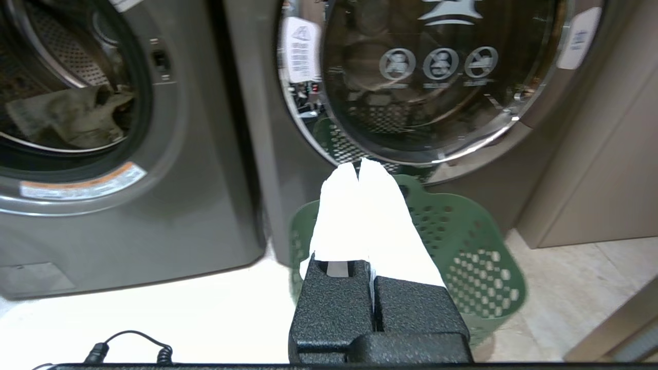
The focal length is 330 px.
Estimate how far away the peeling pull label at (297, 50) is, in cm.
51.9
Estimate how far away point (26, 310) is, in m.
0.82
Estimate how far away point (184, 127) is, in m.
0.61
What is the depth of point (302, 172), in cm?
68.8
